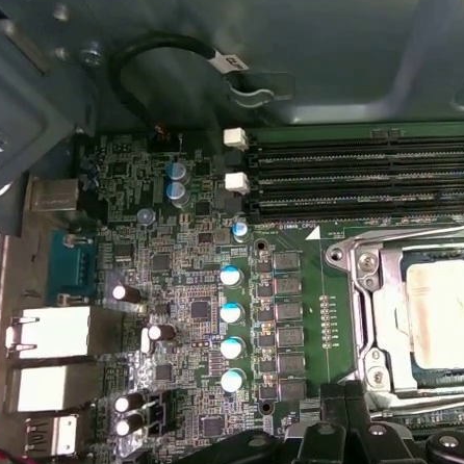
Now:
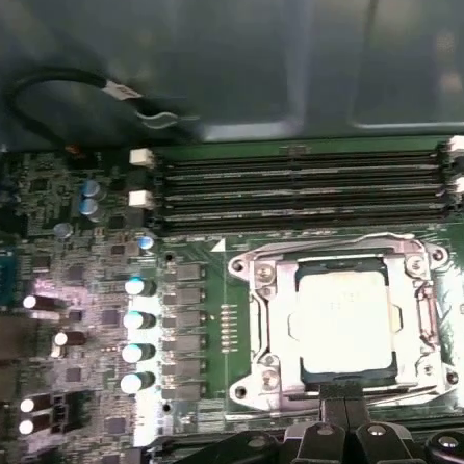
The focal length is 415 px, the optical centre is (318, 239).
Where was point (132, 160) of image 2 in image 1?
[226, 140]
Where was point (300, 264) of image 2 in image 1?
[404, 253]
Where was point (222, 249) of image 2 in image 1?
[317, 237]
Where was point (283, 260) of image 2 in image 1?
[385, 249]
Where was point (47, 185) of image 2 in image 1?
[126, 169]
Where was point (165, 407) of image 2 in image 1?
[265, 406]
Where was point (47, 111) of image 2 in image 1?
[142, 85]
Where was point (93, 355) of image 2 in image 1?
[183, 350]
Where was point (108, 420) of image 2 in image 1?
[203, 421]
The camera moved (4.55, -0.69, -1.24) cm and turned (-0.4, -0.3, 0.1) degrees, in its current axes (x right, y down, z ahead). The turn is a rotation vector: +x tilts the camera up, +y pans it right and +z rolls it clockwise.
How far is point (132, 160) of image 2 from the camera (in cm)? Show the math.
In image 1: (226, 140)
Lens distortion: small
Corrected for the turn = (226, 140) rotated by (0.4, 0.3, -0.1) degrees = (228, 137)
Disparity in x = 228 − 132 = 96 px
Pixels from centre = 228 − 318 = -90 px
Depth = (focal length × move right − pixels from centre × move ahead) / disparity = (415 × 4.55 − (-90) × (-1.24)) / 96 = (1888.25 − 111.6) / 96 = 1776.65 / 96 = 18.5 cm
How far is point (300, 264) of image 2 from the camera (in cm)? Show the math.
In image 1: (404, 253)
Lens distortion: small
Corrected for the turn = (404, 253) rotated by (0.4, 0.3, -0.1) degrees = (406, 250)
Disparity in x = 406 − 300 = 106 px
Pixels from centre = 406 − 318 = 88 px
Depth = (focal length × move right − pixels from centre × move ahead) / disparity = (415 × 4.55 − 88 × (-1.24)) / 106 = (1888.25 − (-109.12)) / 106 = 1997.37 / 106 = 18.8 cm
